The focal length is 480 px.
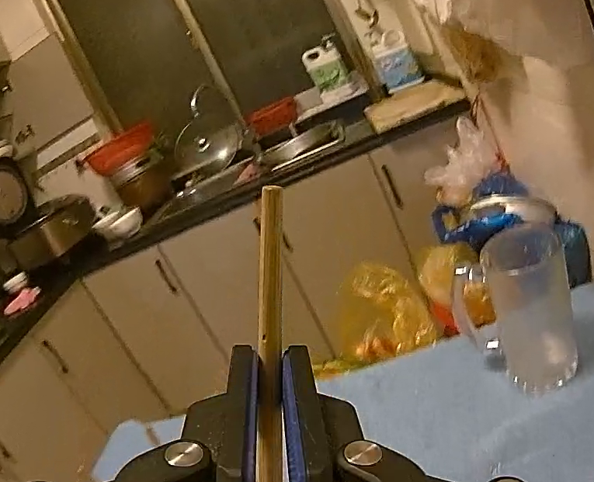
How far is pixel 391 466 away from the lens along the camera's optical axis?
78 millimetres

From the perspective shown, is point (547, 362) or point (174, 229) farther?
point (174, 229)

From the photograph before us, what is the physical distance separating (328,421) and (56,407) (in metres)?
1.436

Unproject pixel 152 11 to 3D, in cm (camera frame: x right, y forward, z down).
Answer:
(-60.3, 180.3, -98.3)

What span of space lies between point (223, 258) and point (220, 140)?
658 mm

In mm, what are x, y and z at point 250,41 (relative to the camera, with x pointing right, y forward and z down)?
(-185, 1859, -829)

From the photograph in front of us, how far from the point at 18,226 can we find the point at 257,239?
37.67 inches

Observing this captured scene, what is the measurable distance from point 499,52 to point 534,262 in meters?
0.644

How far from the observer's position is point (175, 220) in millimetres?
1515

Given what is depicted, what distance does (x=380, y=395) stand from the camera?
526mm

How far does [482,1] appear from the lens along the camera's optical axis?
49.5cm

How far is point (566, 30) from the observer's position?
458 mm

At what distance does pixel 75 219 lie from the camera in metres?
1.597

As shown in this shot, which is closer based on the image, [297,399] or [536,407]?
[297,399]

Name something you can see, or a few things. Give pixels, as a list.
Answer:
- thin bamboo chopstick (270, 288)

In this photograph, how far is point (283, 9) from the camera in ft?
5.920

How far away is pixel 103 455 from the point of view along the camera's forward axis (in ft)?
2.000
